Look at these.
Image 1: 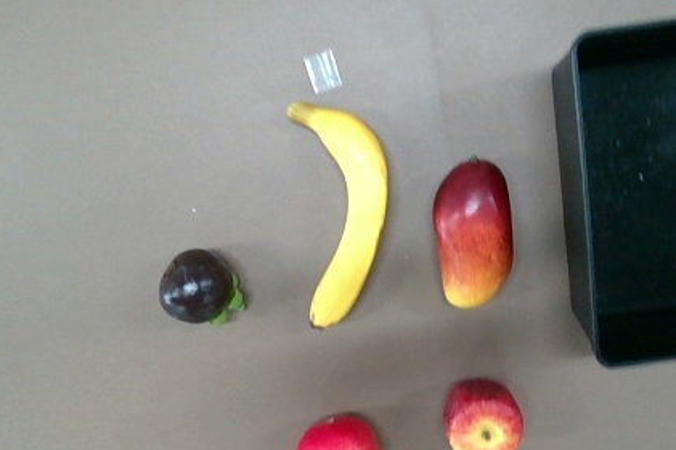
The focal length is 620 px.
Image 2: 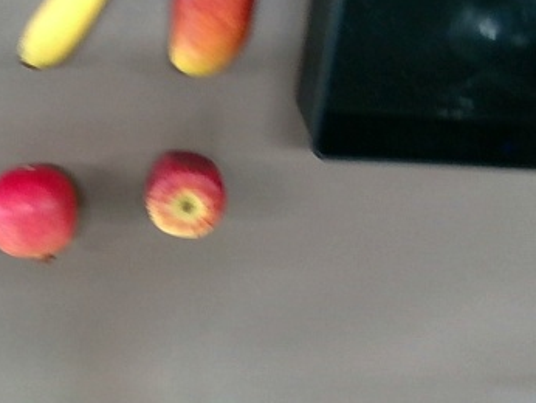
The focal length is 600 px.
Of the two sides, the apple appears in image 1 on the right.
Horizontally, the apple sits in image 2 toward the left.
